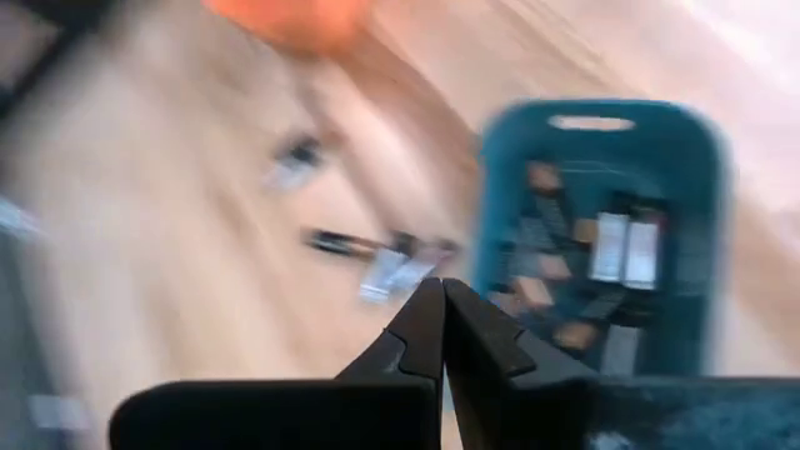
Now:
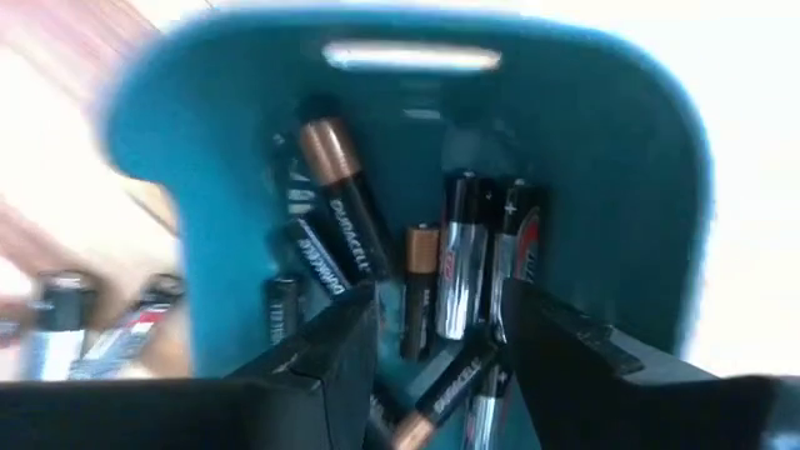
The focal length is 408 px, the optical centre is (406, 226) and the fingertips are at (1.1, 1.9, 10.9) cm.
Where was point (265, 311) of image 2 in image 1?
[498, 256]
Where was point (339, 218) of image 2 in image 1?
[545, 209]
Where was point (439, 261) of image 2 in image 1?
[594, 236]
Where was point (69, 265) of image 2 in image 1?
[402, 225]
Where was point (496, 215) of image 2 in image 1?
[632, 212]
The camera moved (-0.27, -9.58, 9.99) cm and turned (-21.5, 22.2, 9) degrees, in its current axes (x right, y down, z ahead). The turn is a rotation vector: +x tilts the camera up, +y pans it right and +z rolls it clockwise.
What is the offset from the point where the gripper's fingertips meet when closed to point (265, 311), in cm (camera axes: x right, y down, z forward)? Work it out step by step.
In image 1: (498, 256)
Lens distortion: small
Without the rotation = (498, 256) rotated by (21.5, -22.2, -9) degrees = (328, 95)
Parallax in y = 95 - 311 = -216 px
Pixels from centre = 95 - 226 = -131 px
Depth = (focal length * move down - pixels from centre * move ahead) / parallax = (408 * (-9.58) - (-131) * 9.99) / (-216) = (-3908.64 - (-1308.69)) / (-216) = -2599.95 / (-216) = 12.0 cm
Right of the camera = (x - centre x) * depth / focal length = (265 - 406) * 12.0 / 408 = -4.1 cm
Down from the camera = (y - centre y) * depth / focal length = (311 - 226) * 12.0 / 408 = 2.5 cm
Offset = (right, down, depth) - fingertips = (-4.1, 2.5, 12.0) - (1.1, 1.9, 10.9) = (-5.2, 0.6, 1.1) cm
If I closed now, would that point be between the fingertips? no
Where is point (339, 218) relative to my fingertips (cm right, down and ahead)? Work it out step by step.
In image 1: (545, 209)
Lens distortion: small
Without the rotation = (545, 209) rotated by (21.5, -22.2, -9) degrees = (369, 39)
Parallax in y = 39 - 218 = -179 px
Pixels from centre = 39 - 226 = -187 px
Depth = (focal length * move down - pixels from centre * move ahead) / parallax = (408 * (-9.58) - (-187) * 9.99) / (-179) = (-3908.64 - (-1868.13)) / (-179) = -2040.51 / (-179) = 11.4 cm
Right of the camera = (x - centre x) * depth / focal length = (339 - 406) * 11.4 / 408 = -1.9 cm
Down from the camera = (y - centre y) * depth / focal length = (218 - 226) * 11.4 / 408 = -0.2 cm
Offset = (right, down, depth) - fingertips = (-1.9, -0.2, 11.4) - (1.1, 1.9, 10.9) = (-3.0, -2.1, 0.5) cm
If I closed now, would that point be between the fingertips? maybe
